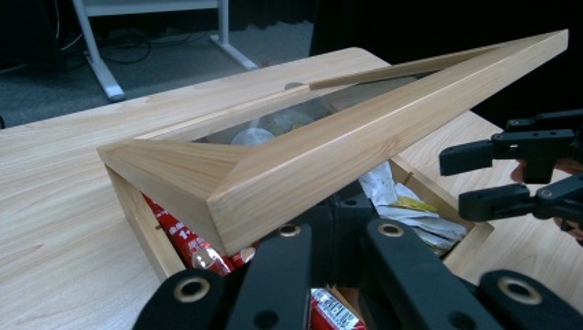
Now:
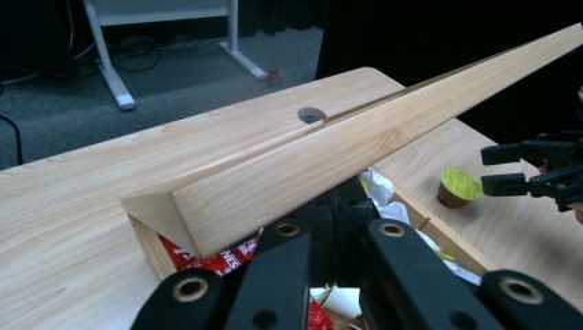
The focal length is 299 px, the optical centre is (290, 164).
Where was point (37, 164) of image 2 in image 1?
[15, 129]
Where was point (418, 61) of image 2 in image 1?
[408, 49]
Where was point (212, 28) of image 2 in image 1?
[202, 21]
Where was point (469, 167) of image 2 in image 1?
[456, 138]
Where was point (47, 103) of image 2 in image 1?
[33, 95]
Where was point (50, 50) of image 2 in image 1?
[35, 39]
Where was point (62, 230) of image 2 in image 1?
[40, 191]
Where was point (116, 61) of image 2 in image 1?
[104, 53]
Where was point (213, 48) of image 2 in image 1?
[204, 41]
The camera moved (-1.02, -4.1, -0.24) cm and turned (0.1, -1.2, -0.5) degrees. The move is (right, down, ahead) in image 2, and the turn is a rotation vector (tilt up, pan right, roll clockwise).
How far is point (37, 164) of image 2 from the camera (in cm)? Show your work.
Same point in image 1: (15, 129)
Lens distortion: small
Without the rotation = (15, 129) rotated by (-0.1, 1.2, 0.5) degrees = (27, 128)
Parallax in y = 128 - 164 = -36 px
Pixels from centre = 128 - 164 = -36 px
Depth = (focal length * move down - pixels from centre * move ahead) / parallax = (299 * (-4.1) - (-36) * (-0.24)) / (-36) = (-1225.9 - 8.64) / (-36) = -1234.54 / (-36) = 34.3 cm
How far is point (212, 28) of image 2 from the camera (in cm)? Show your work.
Same point in image 1: (202, 21)
Lens distortion: small
Without the rotation = (202, 21) rotated by (-0.1, 1.2, 0.5) degrees = (210, 22)
Parallax in y = 22 - 28 = -6 px, too small to triangulate
Estimated depth ~ 199.7 cm
